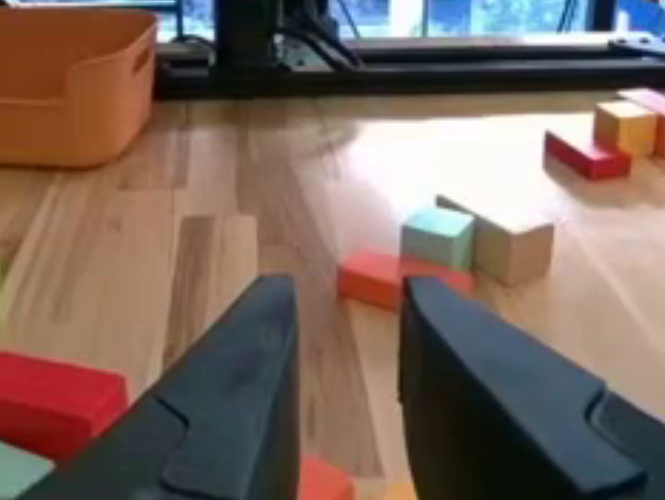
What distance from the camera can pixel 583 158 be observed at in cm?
61.0

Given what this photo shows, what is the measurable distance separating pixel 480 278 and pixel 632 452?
42.1 cm

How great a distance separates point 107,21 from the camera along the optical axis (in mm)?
671

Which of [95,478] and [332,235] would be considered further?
[332,235]

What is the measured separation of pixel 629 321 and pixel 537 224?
6.3cm

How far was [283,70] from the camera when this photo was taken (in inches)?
29.42

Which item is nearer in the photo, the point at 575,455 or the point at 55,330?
the point at 575,455

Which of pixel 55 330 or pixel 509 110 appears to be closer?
pixel 55 330

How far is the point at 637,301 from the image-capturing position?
0.471 m

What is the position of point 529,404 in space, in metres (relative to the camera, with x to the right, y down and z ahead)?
(0.015, 0.012, 0.075)

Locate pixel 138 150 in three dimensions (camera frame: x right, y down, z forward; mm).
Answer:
(-136, -70, 639)

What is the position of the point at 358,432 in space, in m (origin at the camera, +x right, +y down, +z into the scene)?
(0.009, 0.071, 0.377)

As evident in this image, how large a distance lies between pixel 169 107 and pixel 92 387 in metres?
0.410

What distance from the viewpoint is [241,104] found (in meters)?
0.731

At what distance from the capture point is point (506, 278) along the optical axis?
1.572 ft

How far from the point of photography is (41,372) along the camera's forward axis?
1.163 feet

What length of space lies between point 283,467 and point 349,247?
43.4cm

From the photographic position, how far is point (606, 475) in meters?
0.064

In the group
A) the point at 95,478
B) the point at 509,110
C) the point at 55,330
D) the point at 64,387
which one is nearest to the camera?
the point at 95,478

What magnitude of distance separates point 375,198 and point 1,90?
31.9 centimetres

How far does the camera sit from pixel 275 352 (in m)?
0.085

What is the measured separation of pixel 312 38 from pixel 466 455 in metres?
0.718

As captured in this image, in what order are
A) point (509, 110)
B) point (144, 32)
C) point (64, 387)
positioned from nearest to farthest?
point (64, 387), point (144, 32), point (509, 110)
